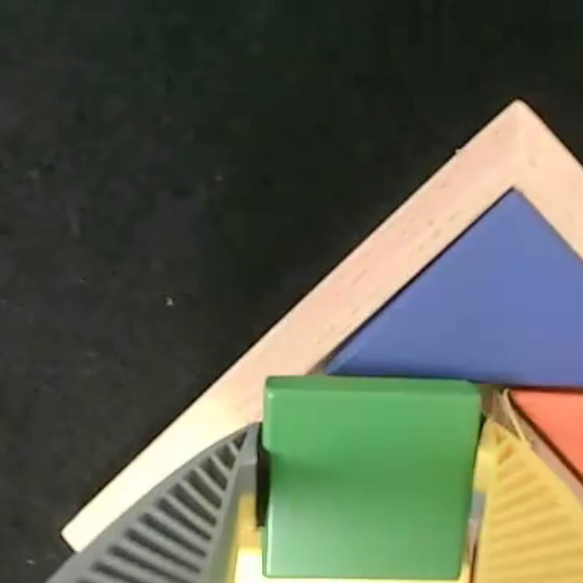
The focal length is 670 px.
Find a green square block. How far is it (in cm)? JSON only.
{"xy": [369, 506], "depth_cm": 11.9}
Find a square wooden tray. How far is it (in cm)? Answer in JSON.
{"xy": [353, 287], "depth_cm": 12.6}
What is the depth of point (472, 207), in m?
0.12
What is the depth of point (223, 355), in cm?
13.2
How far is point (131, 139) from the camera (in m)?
0.12
